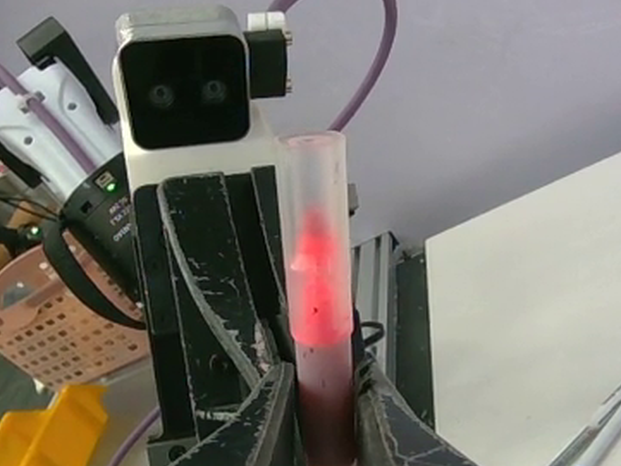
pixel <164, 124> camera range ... 24 cm
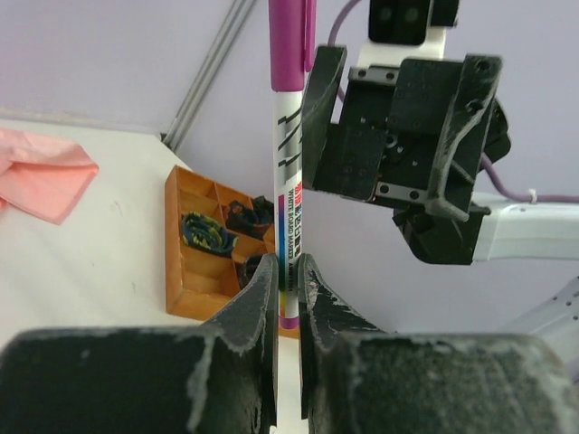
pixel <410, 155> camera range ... 24 cm
